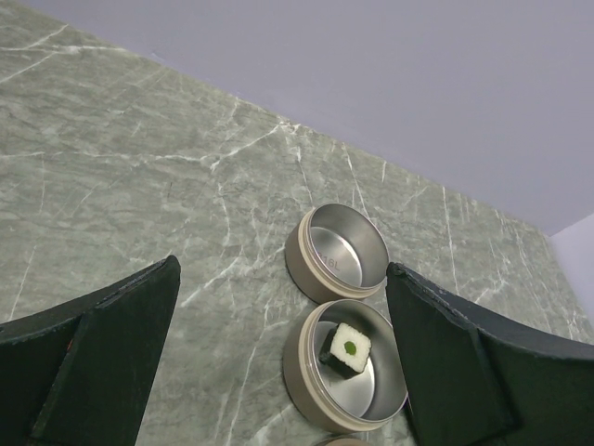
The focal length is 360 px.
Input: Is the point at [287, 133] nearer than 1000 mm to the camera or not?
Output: yes
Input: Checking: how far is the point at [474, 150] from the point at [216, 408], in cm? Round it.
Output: Between the point at [474, 150] and the point at [216, 408], the distance is 60 cm.
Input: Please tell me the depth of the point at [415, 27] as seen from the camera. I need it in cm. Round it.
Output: The point at [415, 27] has a depth from the camera of 48 cm.
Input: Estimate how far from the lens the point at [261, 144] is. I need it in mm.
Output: In camera coordinates, the point at [261, 144] has a depth of 506 mm.
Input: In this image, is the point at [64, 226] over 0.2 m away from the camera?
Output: yes
